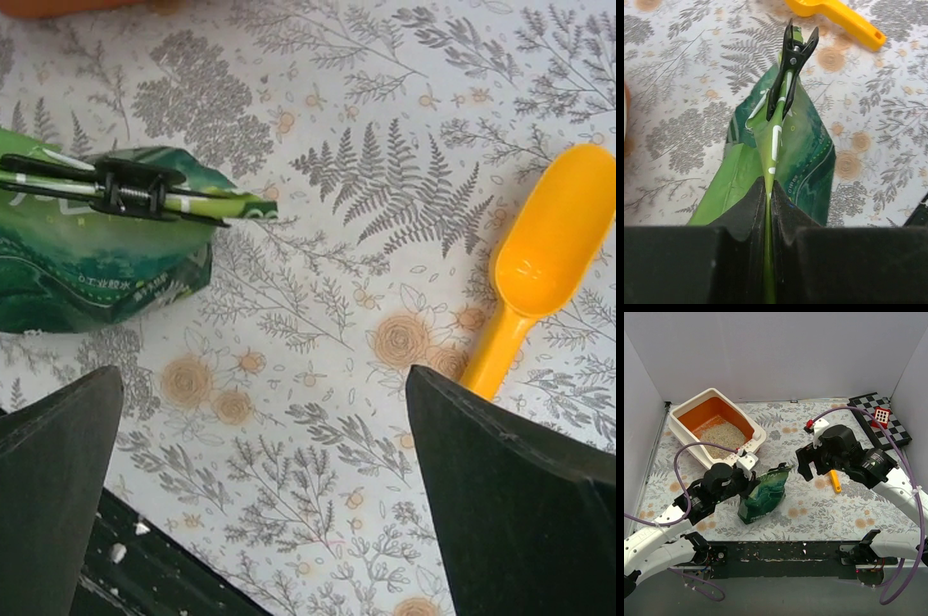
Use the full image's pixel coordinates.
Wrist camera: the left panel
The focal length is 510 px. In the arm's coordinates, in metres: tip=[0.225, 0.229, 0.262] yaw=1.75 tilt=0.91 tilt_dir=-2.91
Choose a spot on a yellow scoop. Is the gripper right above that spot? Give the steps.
Yellow scoop: at (545, 263)
Where the gripper would land: (290, 350)
Offset right in the image ~ 0.178 m
Offset up in the image ~ 0.062 m
Image right, in the arm's axes = (cos(yaw), sin(yaw)) = (cos(1.75), sin(1.75)) = (-0.178, 0.984)
Image up, in the arm's axes = (-sin(yaw), cos(yaw)) = (-0.984, -0.178)
Move = offset right * image right + offset up * image up = 0.178 * (-0.178, 0.984) + 0.062 * (-0.984, -0.178) = (-0.093, 0.164) m
New position = tip + move = (0.225, 0.229) + (-0.093, 0.164) = (0.132, 0.393) m
Distance to move = sqrt((-0.093)**2 + 0.164**2) = 0.189 m
Lined up (within 0.02 m)? 0.189 >= 0.02, so no
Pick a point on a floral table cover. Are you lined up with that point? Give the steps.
Floral table cover: at (371, 193)
Where the gripper would land: (290, 350)
Offset right in the image ~ 0.064 m
Offset up in the image ~ 0.124 m
Image right, in the arm's axes = (cos(yaw), sin(yaw)) = (cos(1.75), sin(1.75)) = (-0.178, 0.984)
Image up, in the arm's axes = (-sin(yaw), cos(yaw)) = (-0.984, -0.178)
Move = offset right * image right + offset up * image up = 0.064 * (-0.178, 0.984) + 0.124 * (-0.984, -0.178) = (-0.133, 0.041) m
New position = tip + move = (0.225, 0.229) + (-0.133, 0.041) = (0.092, 0.270) m
Distance to move = sqrt((-0.133)**2 + 0.041**2) = 0.139 m
Lined up (within 0.02 m)? 0.139 >= 0.02, so no
